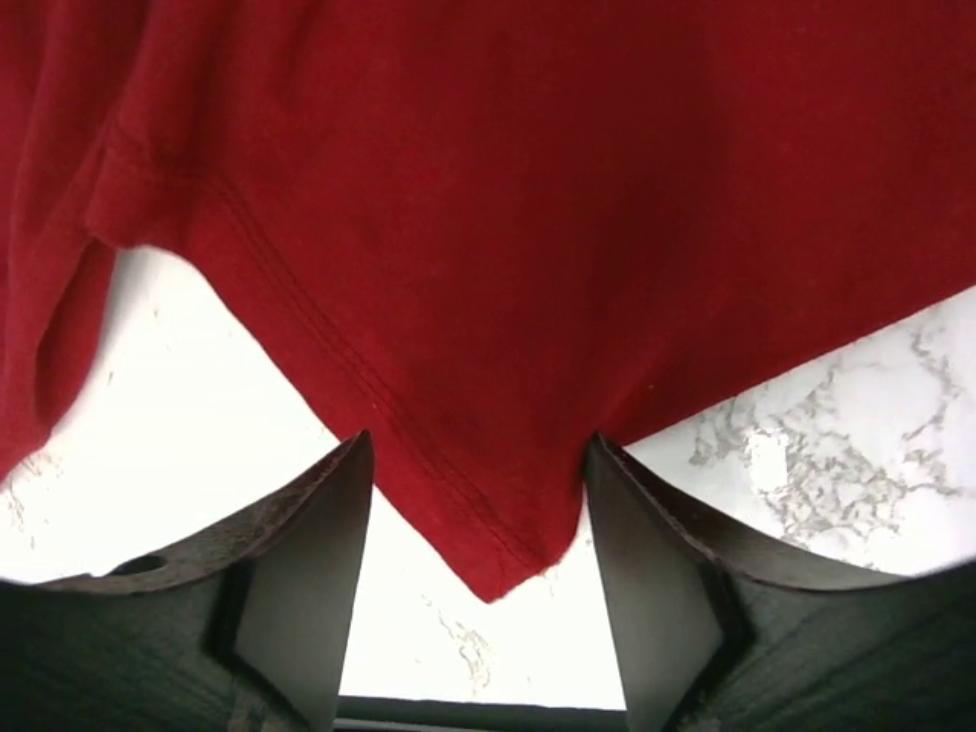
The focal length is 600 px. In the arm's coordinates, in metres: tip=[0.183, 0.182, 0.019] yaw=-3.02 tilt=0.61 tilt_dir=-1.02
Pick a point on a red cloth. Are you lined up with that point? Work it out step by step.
Red cloth: pixel (510, 227)
Where the gripper would land if lowered straight down: (486, 438)
Offset right in the picture ~ 0.007 m
Offset up in the picture ~ 0.055 m
Picture right, in the arm's axes = (cos(yaw), sin(yaw)) = (cos(-3.02), sin(-3.02)) = (-0.993, -0.121)
Picture up, in the arm's axes = (-sin(yaw), cos(yaw)) = (0.121, -0.993)
Move = offset right * picture right + offset up * picture up = 0.007 * (-0.993, -0.121) + 0.055 * (0.121, -0.993) = (0.000, -0.055) m
Target = tip + move = (0.183, 0.182) + (0.000, -0.055) = (0.183, 0.127) m
Length of the move = sqrt(0.000**2 + (-0.055)**2) = 0.055 m
Lined up (within 0.02 m)? 0.055 >= 0.02, so no
